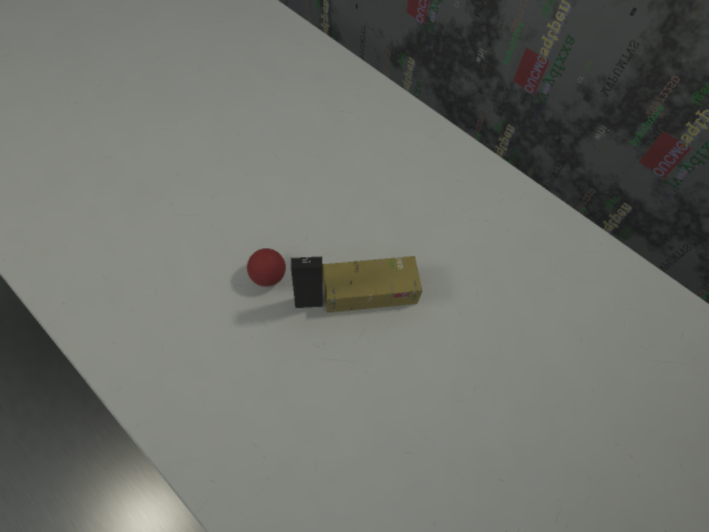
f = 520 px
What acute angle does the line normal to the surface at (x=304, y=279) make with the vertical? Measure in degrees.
90 degrees.
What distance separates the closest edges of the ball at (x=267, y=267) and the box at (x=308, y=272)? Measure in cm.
2.0 centimeters.
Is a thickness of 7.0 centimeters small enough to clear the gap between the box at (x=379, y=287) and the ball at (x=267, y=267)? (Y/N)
N.
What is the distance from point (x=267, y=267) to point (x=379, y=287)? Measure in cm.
12.2 centimeters.
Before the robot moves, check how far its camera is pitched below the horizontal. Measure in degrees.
61 degrees.
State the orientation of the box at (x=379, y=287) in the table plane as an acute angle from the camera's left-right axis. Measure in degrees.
8 degrees.
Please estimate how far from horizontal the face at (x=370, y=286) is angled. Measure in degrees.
0 degrees.
